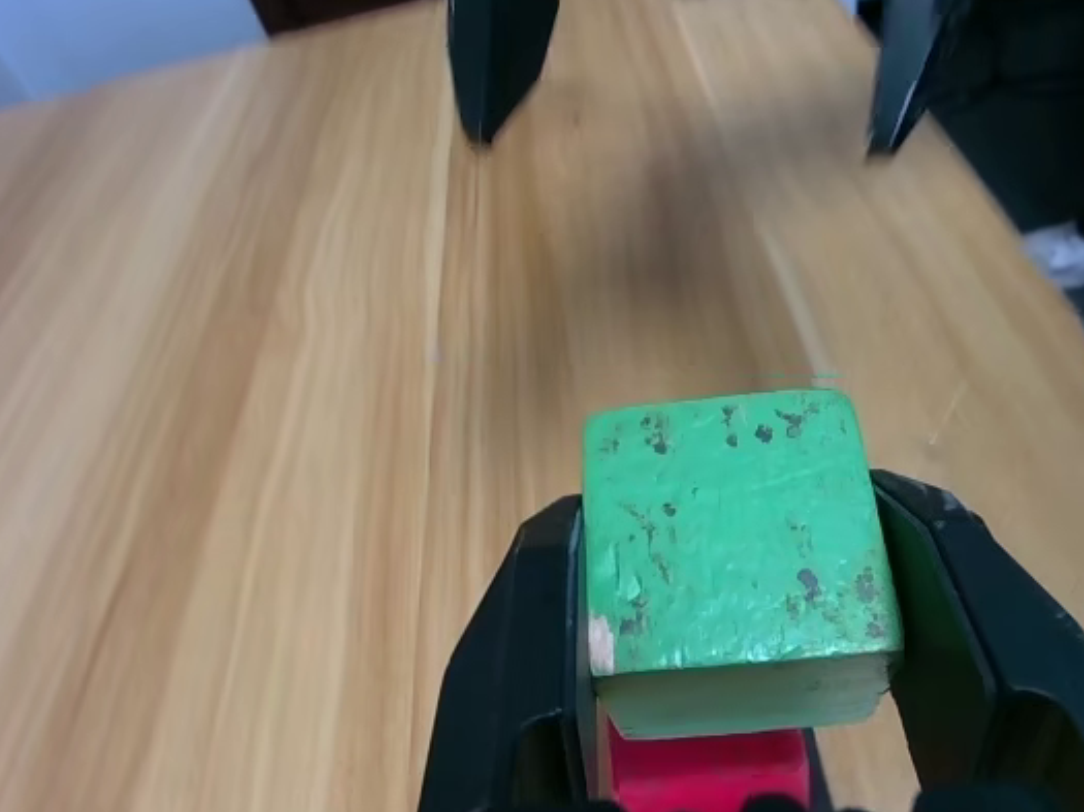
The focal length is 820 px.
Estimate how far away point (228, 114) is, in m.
0.508
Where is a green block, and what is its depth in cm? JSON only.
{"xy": [740, 606], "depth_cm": 10.8}
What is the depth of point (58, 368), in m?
0.366
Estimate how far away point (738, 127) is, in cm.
39.6
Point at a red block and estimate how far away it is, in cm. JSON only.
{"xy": [705, 775], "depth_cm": 16.3}
